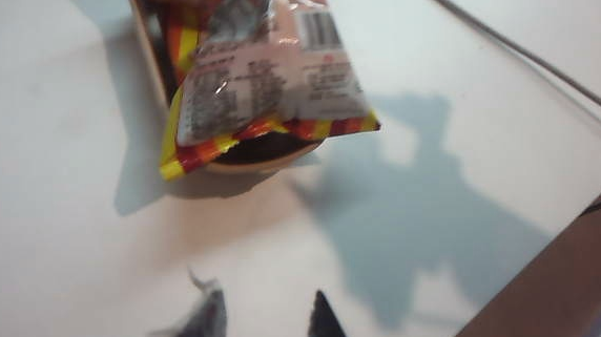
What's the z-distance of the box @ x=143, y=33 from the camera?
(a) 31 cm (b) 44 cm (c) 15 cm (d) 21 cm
(a) 31 cm

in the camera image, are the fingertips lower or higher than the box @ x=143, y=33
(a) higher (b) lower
(b) lower

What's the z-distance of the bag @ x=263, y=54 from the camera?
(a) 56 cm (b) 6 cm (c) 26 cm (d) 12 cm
(c) 26 cm

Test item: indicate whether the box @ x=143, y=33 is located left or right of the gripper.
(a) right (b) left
(b) left

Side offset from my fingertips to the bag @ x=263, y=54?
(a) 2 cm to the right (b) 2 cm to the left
(b) 2 cm to the left

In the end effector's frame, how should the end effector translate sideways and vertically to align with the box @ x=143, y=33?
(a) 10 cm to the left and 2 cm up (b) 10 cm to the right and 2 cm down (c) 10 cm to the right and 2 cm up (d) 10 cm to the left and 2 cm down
(d) 10 cm to the left and 2 cm down

